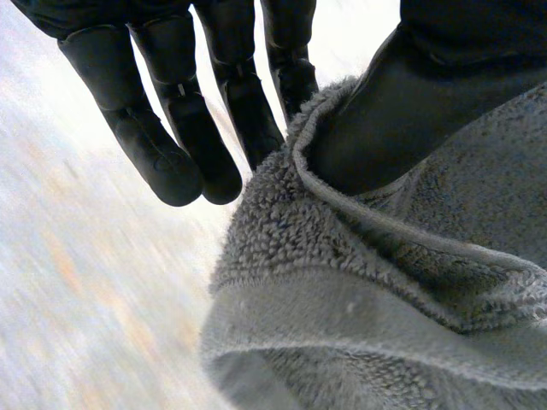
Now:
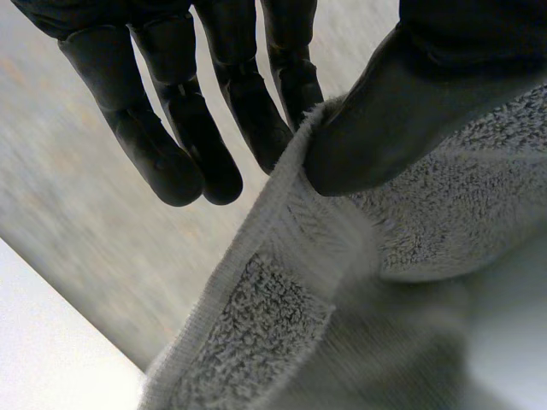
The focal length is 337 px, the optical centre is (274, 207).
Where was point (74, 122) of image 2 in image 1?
[119, 337]
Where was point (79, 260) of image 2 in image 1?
out of view
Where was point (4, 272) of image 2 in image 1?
out of view
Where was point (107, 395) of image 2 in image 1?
out of view
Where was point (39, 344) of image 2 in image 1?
out of view
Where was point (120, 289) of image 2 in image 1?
out of view
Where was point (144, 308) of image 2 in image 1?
out of view
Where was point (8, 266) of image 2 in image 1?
out of view
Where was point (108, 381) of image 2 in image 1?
out of view
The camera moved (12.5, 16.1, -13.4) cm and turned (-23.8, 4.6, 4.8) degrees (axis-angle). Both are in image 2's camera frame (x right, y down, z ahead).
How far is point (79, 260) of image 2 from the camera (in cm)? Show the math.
Match in image 1: out of view, so can't triangulate
Estimated depth: about 63.9 cm
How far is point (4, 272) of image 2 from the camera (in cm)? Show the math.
Match in image 1: out of view, so can't triangulate
Estimated depth: about 57.5 cm
